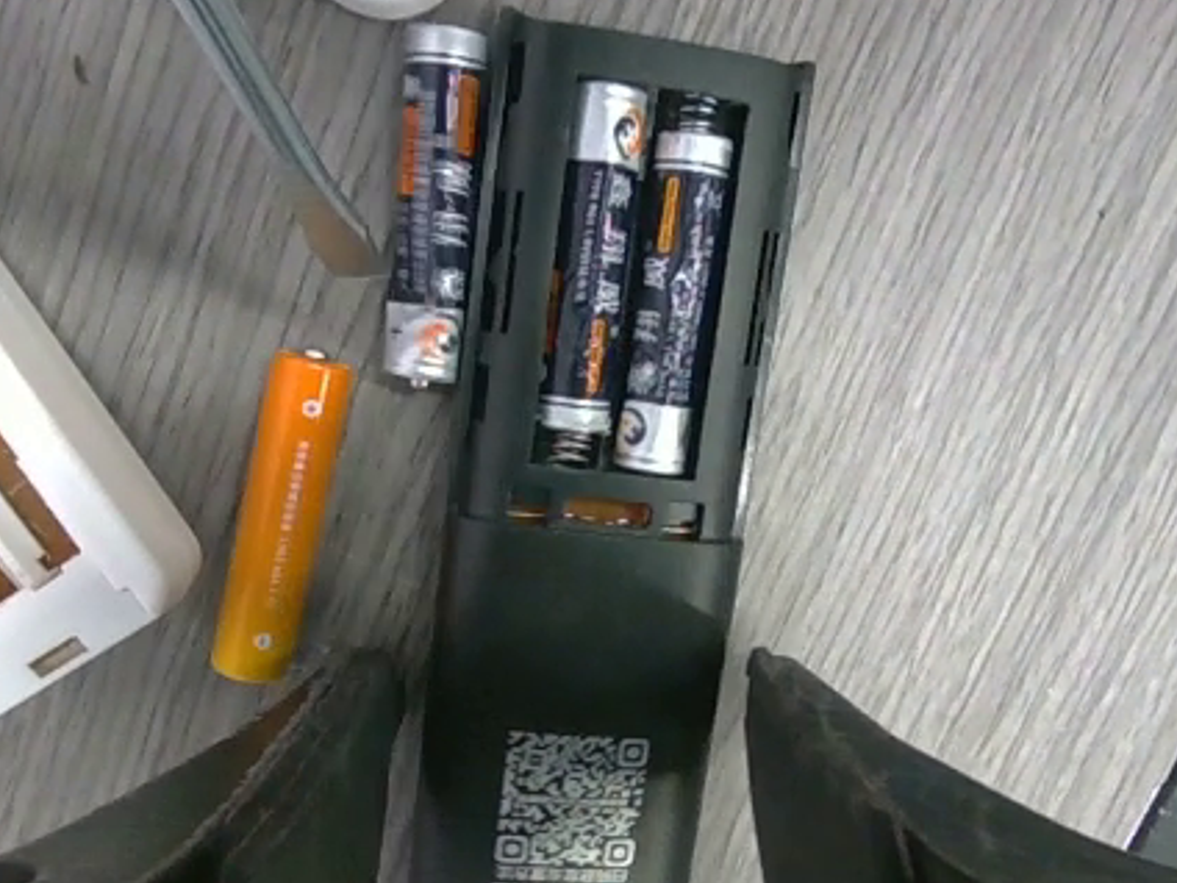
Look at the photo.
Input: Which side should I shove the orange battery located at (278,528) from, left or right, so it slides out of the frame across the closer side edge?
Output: right
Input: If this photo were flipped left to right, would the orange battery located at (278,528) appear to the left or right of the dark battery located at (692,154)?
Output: right
